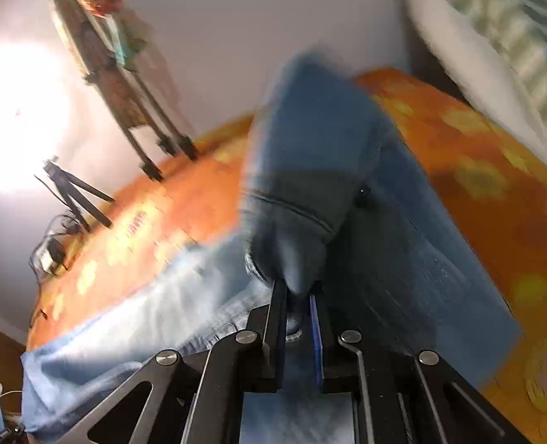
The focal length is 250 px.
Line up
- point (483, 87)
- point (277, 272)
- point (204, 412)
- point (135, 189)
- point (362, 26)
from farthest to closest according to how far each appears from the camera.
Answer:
point (135, 189) → point (362, 26) → point (483, 87) → point (277, 272) → point (204, 412)

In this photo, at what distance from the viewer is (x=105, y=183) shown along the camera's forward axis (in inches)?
20.53

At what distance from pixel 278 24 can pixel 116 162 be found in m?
0.460

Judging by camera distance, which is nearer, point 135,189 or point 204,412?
point 204,412

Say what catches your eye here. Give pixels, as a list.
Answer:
- striped cushion (539, 46)
- pants (325, 161)

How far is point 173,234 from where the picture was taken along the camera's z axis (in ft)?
1.250

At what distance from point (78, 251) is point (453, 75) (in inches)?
37.29

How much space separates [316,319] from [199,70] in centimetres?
49.1

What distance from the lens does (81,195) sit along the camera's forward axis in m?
0.427

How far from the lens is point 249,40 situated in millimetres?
388

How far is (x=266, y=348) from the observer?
0.246ft

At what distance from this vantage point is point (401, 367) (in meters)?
0.062

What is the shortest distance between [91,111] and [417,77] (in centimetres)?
76.9

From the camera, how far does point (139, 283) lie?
0.345m

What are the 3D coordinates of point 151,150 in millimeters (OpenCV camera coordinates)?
(-278, -161, 504)

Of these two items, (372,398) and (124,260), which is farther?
(124,260)

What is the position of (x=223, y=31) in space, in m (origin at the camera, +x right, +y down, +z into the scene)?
(-0.101, -0.357, 0.363)

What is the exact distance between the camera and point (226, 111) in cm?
48.9
